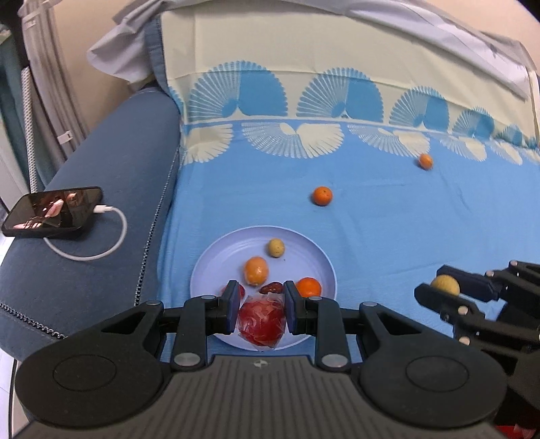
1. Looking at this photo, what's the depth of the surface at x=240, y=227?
about 44.4 cm
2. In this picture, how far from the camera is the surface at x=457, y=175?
about 52.9 cm
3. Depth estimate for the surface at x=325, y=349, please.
about 6.5 cm
